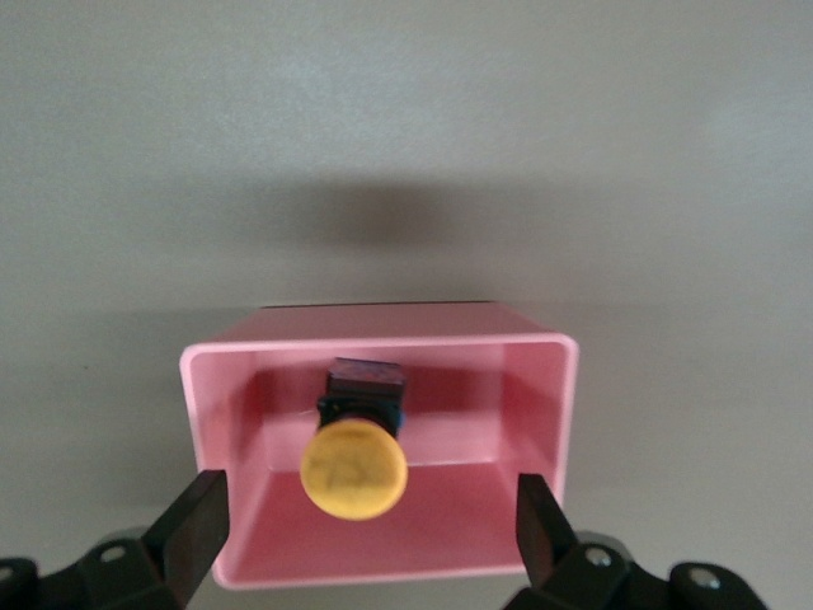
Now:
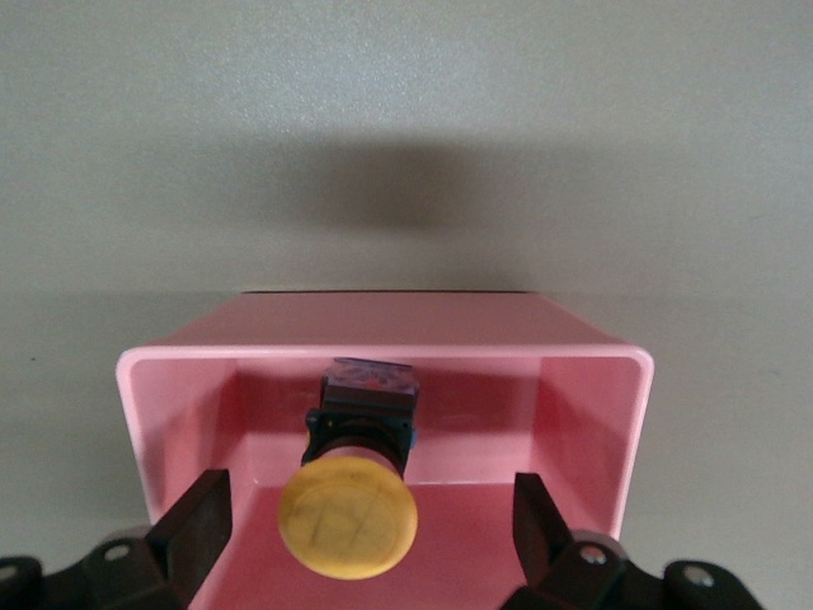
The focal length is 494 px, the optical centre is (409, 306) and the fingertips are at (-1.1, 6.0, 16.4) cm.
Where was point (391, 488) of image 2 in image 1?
[386, 443]
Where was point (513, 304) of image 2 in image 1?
[477, 309]
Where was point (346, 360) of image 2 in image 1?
[346, 360]
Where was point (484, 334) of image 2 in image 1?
[451, 329]
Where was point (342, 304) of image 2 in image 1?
[343, 313]
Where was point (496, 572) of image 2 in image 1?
[472, 526]
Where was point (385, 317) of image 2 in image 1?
[377, 320]
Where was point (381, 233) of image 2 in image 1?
[371, 256]
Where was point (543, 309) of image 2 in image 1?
[499, 312]
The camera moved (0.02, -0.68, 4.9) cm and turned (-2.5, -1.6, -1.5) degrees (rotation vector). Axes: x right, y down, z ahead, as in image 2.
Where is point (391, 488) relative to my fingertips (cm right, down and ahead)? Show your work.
Same point in image 1: (386, 443)
Lens distortion: small
Corrected for the turn = (386, 443) rotated by (2.5, 1.6, 1.5) degrees = (397, 419)
Disparity in y = 419 - 488 = -69 px
Pixels from centre = 419 - 306 = 113 px
Depth = (focal length · move down - pixels from centre · move ahead) / disparity = (494 · (-0.68) - 113 · 4.9) / (-69) = (-335.92 - 553.7) / (-69) = -889.62 / (-69) = 12.9 cm
Right of the camera = (x - centre x) · depth / focal length = (391 - 409) · 12.9 / 494 = -0.5 cm
Down from the camera = (y - centre y) · depth / focal length = (488 - 306) · 12.9 / 494 = 4.8 cm
From the fingertips = (right, down, depth) - fingertips = (-0.5, 4.8, 12.9) - (-1.1, 6.0, 16.4) = (0.6, -1.2, -3.5) cm
Between the fingers? maybe
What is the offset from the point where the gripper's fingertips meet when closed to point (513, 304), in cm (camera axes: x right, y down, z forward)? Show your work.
Same point in image 1: (477, 309)
Lens distortion: small
Corrected for the turn = (477, 309) rotated by (2.5, 1.6, 1.5) degrees = (491, 289)
Disparity in x = 491 - 513 = -22 px
Pixels from centre = 491 - 409 = 82 px
Depth = (focal length · move right - pixels from centre · move ahead) / disparity = (494 · 0.02 - 82 · 4.9) / (-22) = (9.88 - 401.8) / (-22) = -391.92 / (-22) = 17.8 cm
Right of the camera = (x - centre x) · depth / focal length = (513 - 409) · 17.8 / 494 = 3.7 cm
Down from the camera = (y - centre y) · depth / focal length = (304 - 306) · 17.8 / 494 = -0.1 cm
From the fingertips = (right, down, depth) - fingertips = (3.7, -0.1, 17.8) - (-1.1, 6.0, 16.4) = (4.8, -6.1, 1.4) cm
Between the fingers? no
